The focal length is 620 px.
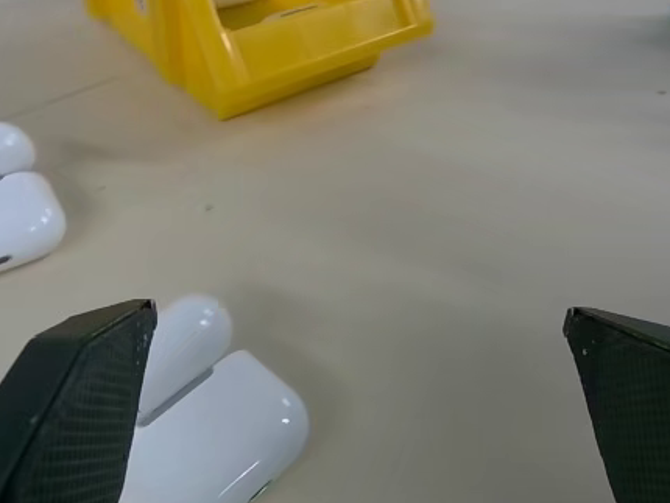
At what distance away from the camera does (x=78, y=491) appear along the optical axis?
68 mm

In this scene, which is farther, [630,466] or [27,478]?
[630,466]

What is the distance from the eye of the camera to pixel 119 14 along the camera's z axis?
0.333 metres

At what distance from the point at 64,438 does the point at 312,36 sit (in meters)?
0.252

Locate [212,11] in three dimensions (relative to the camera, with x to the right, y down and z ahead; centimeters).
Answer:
(-5.1, -9.9, 25.7)

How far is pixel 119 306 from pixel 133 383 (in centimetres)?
1.5

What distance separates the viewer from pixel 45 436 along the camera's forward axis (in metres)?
0.061

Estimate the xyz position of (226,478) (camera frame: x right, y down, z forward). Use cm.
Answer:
(-2.6, 5.4, 14.2)

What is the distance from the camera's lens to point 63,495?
0.211 feet

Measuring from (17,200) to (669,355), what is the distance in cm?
21.4

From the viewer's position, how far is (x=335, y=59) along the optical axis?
29.2cm

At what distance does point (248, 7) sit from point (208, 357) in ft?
0.895

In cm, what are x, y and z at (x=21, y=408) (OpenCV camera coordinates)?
(-3.3, 1.7, 6.2)

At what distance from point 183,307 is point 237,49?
0.441 ft

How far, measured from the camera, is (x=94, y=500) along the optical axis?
0.236 ft

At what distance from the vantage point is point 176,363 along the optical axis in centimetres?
16.4

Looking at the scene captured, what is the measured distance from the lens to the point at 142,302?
0.331 ft

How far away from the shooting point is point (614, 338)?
3.45 inches
